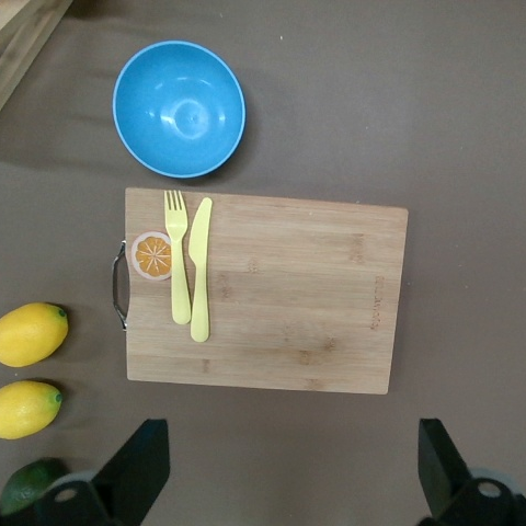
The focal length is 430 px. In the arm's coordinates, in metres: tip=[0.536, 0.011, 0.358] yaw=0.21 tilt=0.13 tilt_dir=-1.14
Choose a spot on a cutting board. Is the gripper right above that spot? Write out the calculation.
Cutting board: at (304, 273)
Spot straight below the gripper: (303, 257)
Offset right in the image ≈ 0.000 m
Offset up in the image ≈ -0.019 m
Image right, in the arm's axes = (cos(yaw), sin(yaw)) = (cos(0.21), sin(0.21)) = (0.978, 0.208)
Image up, in the arm's axes = (-sin(yaw), cos(yaw)) = (-0.208, 0.978)
Move = offset right × image right + offset up × image up = 0.000 × (0.978, 0.208) + (-0.019) × (-0.208, 0.978) = (0.004, -0.019) m
Target = tip + move = (0.536, 0.011) + (0.004, -0.019) = (0.540, -0.008) m
Distance to move = √(0.004² + (-0.019)²) = 0.019 m
Lined up (within 0.02 m)? 0.019 < 0.02, so yes
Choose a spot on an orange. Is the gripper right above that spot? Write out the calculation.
Orange: at (150, 251)
Spot straight below the gripper: (303, 257)
Offset right in the image ≈ -0.177 m
Offset up in the image ≈ 0.012 m
Image right, in the arm's axes = (cos(yaw), sin(yaw)) = (cos(0.21), sin(0.21)) = (0.978, 0.208)
Image up, in the arm's axes = (-sin(yaw), cos(yaw)) = (-0.208, 0.978)
Move = offset right × image right + offset up × image up = -0.177 × (0.978, 0.208) + 0.012 × (-0.208, 0.978) = (-0.176, -0.025) m
Target = tip + move = (0.536, 0.011) + (-0.176, -0.025) = (0.360, -0.014) m
Distance to move = √((-0.176)² + (-0.025)²) = 0.178 m
Lined up (within 0.02 m)? 0.178 ≥ 0.02, so no
